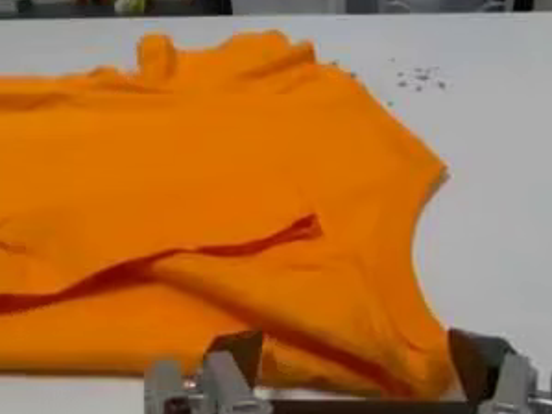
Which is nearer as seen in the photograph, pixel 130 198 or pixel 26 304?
pixel 26 304

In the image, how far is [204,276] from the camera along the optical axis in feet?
0.896

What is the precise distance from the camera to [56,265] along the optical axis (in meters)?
0.301

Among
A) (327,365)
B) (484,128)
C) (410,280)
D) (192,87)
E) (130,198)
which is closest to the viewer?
(327,365)

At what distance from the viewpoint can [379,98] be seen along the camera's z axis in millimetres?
439

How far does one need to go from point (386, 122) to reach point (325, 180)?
76 millimetres

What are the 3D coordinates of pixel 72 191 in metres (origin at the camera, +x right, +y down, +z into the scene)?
(-0.116, -0.009, 0.362)

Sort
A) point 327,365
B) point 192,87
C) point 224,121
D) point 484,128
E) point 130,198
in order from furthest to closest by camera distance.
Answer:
1. point 192,87
2. point 224,121
3. point 484,128
4. point 130,198
5. point 327,365

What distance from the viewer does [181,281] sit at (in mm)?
279

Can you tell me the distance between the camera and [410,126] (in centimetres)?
40.0

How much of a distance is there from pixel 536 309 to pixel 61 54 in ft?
1.516

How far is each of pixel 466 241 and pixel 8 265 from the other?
0.221m

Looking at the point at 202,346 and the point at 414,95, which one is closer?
the point at 202,346

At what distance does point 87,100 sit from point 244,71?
117mm

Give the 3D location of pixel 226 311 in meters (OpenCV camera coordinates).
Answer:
(-0.021, 0.045, 0.265)

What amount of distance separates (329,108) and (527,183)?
0.484 ft

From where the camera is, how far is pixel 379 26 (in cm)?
56.2

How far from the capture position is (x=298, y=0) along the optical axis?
62.33 inches

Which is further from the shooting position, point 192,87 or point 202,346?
point 192,87

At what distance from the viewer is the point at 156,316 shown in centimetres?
26.9

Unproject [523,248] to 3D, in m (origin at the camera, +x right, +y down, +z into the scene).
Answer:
(0.121, 0.020, 0.289)

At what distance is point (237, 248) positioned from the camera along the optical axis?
0.300m

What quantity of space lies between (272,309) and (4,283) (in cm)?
12.7
